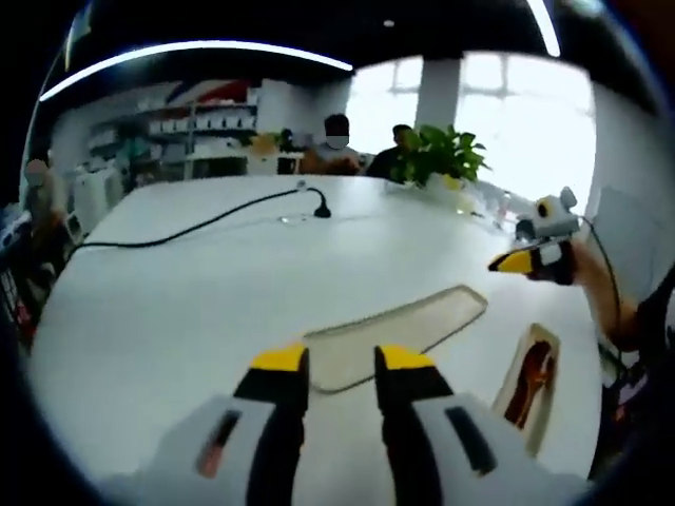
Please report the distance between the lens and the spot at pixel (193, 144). Roughly 310.1 centimetres.
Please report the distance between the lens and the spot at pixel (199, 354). Roughly 12.6 centimetres.
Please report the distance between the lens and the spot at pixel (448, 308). Roughly 22.9 centimetres.
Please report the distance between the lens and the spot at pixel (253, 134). Roughly 372.9 centimetres.
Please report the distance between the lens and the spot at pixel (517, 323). Roughly 20.8 centimetres.
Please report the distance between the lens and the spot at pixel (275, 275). Roughly 24.0 centimetres.
